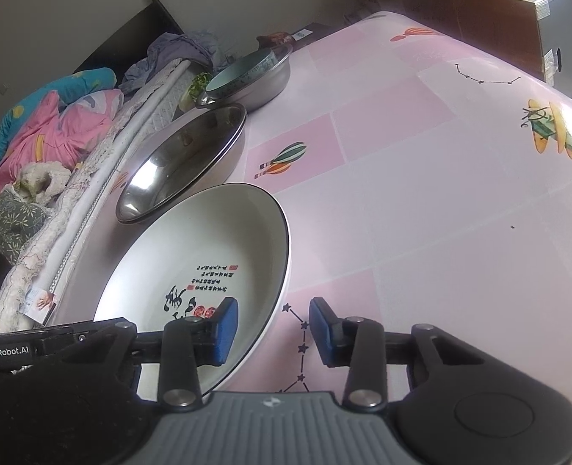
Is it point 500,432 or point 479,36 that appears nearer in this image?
point 500,432

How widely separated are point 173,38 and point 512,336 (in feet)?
6.524

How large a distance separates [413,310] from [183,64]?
1590 mm

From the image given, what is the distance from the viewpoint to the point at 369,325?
0.308 ft

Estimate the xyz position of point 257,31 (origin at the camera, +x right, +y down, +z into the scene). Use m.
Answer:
(-0.164, -1.250, 1.689)

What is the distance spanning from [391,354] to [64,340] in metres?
0.184

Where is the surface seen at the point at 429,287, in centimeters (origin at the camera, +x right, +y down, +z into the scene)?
(7.6, 2.9, 15.3)

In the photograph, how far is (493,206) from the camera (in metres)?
0.159

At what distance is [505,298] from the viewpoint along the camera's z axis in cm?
12.6

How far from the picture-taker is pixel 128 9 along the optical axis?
1468 millimetres

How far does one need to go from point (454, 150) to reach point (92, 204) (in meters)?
0.735

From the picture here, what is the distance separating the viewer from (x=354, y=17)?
4.937 ft

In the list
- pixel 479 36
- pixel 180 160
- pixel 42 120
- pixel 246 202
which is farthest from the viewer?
pixel 42 120

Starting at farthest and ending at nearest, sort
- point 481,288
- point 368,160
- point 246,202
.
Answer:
point 368,160, point 246,202, point 481,288

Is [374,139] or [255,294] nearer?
[255,294]

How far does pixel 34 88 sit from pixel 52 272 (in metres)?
2.274

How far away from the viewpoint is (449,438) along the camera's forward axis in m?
0.041

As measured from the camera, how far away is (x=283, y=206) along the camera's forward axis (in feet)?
0.836

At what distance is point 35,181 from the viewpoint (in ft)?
2.191

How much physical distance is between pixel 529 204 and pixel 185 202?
0.842ft

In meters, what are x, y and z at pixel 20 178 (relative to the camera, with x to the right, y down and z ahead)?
(-0.772, -0.160, 0.676)

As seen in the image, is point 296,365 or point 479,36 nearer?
point 296,365

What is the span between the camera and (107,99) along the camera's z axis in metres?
1.103
